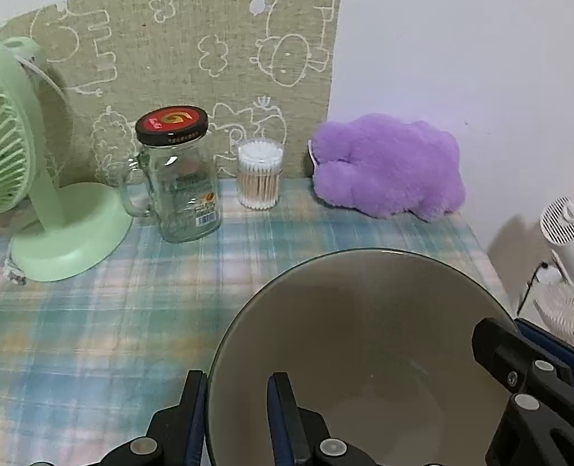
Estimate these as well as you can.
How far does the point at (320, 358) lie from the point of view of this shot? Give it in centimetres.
Approximately 14.5 cm

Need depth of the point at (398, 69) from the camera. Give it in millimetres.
Approximately 412 mm

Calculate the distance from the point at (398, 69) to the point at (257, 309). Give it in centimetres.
Approximately 41.4 cm

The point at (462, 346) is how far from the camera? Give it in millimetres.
Approximately 132 mm

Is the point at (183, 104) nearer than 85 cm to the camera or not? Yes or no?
Yes

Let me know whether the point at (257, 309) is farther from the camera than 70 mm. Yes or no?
Yes

